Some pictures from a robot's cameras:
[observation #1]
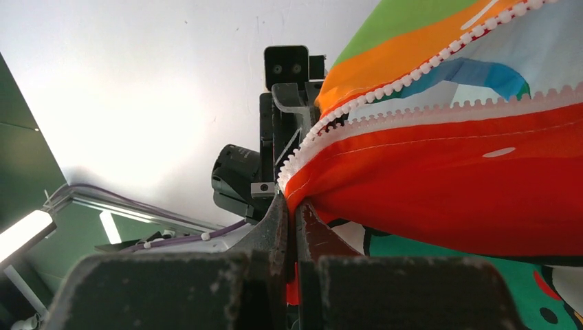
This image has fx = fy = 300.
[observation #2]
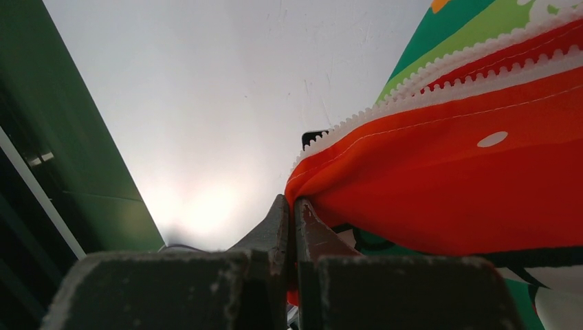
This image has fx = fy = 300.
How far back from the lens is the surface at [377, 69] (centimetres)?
48
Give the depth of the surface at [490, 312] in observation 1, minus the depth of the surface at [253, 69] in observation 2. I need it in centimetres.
-53
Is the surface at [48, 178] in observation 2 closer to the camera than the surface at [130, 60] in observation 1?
No.
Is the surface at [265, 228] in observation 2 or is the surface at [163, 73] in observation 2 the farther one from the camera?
surface at [163, 73] in observation 2
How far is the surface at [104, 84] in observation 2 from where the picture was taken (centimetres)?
72
